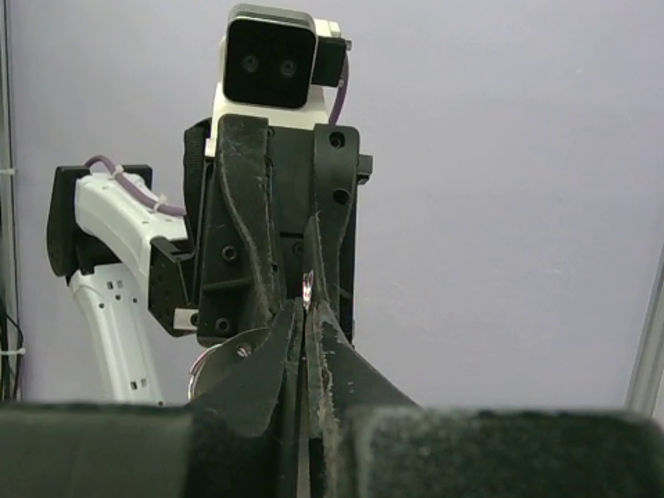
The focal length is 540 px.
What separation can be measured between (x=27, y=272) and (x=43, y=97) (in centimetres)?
24.9

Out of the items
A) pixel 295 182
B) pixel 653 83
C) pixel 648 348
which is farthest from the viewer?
pixel 648 348

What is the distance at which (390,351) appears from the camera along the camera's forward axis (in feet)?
2.861

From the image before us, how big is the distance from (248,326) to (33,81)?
0.657m

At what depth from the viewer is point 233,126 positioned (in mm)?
229

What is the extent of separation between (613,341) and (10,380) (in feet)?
3.125

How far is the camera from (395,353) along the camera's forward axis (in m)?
0.874

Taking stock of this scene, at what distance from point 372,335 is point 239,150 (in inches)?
26.30

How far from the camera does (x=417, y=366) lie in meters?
0.885

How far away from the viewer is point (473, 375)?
90.3cm

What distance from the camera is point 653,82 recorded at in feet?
2.687

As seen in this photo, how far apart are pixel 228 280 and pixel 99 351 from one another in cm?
36.8

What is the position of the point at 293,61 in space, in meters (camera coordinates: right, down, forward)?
(-0.018, -0.088, 0.252)

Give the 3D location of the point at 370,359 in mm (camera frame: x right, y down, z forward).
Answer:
(61, 177, 871)

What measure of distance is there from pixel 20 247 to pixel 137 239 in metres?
0.449

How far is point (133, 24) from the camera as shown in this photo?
2.296 ft

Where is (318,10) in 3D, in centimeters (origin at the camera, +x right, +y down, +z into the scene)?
(-1.9, -32.3, 72.9)

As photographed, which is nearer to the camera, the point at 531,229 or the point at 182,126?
the point at 182,126

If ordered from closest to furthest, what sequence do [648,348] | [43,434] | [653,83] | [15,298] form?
[43,434] < [15,298] < [653,83] < [648,348]

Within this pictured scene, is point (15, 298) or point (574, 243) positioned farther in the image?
point (574, 243)

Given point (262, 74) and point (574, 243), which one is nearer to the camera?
point (262, 74)

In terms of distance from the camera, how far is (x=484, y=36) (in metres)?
0.769

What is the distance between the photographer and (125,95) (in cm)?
72.0
